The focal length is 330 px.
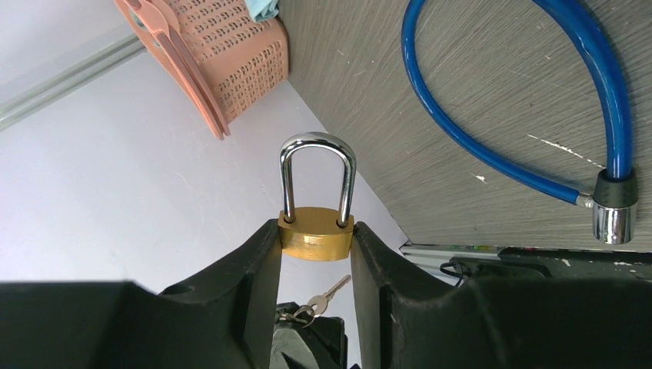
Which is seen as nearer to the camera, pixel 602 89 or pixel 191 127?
pixel 602 89

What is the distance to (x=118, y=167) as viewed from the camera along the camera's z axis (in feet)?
2.27

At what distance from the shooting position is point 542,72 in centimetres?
24.1

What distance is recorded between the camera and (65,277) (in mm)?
647

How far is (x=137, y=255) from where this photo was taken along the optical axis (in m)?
0.68

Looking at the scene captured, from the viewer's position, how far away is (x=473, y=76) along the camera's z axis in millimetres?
294

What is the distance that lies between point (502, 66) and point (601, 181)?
0.11 metres

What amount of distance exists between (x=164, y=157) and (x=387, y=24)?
0.56m

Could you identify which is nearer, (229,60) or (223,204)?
(229,60)

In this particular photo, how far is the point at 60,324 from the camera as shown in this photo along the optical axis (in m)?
0.03

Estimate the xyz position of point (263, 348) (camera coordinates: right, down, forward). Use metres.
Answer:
(-0.018, 0.049, 0.101)

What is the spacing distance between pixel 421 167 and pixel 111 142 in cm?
63.2

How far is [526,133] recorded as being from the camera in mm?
286

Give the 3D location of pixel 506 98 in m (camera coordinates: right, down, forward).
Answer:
(0.156, -0.077, 0.280)

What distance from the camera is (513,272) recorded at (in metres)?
0.41

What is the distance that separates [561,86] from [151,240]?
0.71 metres

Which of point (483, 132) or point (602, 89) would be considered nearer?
point (602, 89)

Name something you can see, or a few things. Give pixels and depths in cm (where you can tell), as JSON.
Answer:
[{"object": "padlock", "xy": [315, 237], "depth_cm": 13.7}, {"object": "shackle", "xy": [317, 140], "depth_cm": 11.5}, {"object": "key", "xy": [332, 290]}, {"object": "blue cable", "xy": [617, 115]}]
